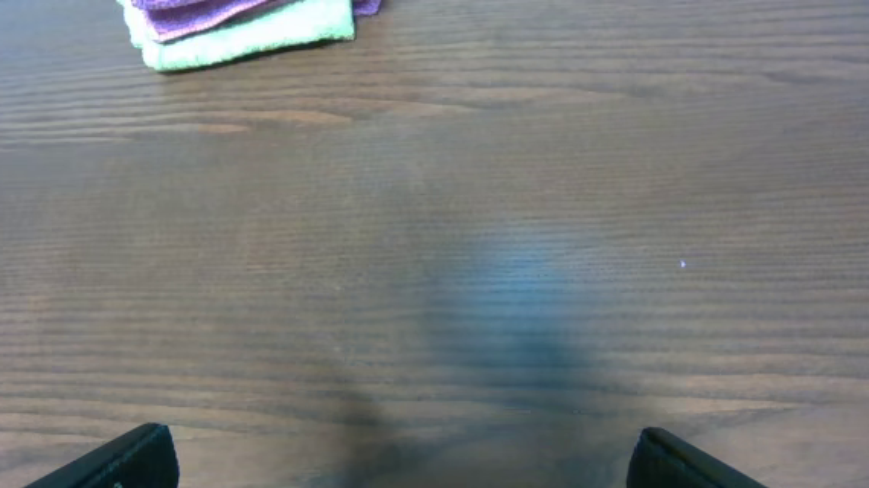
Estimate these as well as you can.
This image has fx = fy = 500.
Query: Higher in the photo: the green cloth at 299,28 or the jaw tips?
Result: The green cloth at 299,28
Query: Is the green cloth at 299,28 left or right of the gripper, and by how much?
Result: Left by 64 millimetres
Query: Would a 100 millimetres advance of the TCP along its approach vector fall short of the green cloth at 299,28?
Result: Yes
